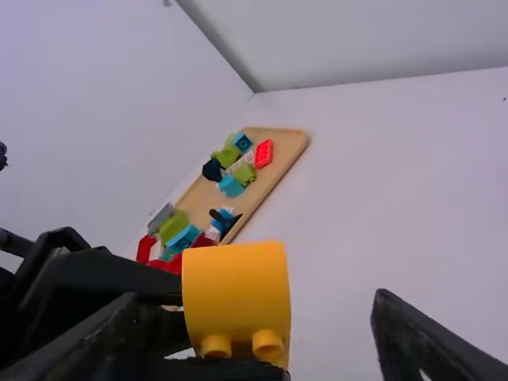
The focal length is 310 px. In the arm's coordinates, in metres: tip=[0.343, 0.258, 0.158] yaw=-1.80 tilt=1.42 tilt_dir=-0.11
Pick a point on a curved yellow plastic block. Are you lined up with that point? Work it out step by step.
Curved yellow plastic block: pixel (236, 286)
Spot straight below the gripper: (257, 308)
Gap right in the picture ≈ 0.001 m
Gap up in the picture ≈ 0.002 m
Picture right, in the arm's axes = (cos(yaw), sin(yaw)) = (cos(-1.80), sin(-1.80)) = (-0.227, -0.974)
Picture up, in the arm's axes = (-sin(yaw), cos(yaw)) = (0.974, -0.227)
Move = gap right * picture right + gap up * picture up = 0.001 * (-0.227, -0.974) + 0.002 * (0.974, -0.227) = (0.002, -0.001) m
Target = tip + move = (0.343, 0.258) + (0.002, -0.001) = (0.345, 0.257) m
Length of the move = sqrt(0.002^2 + (-0.001)^2) = 0.002 m
Lined up (within 0.02 m)? 0.002 < 0.02, so yes
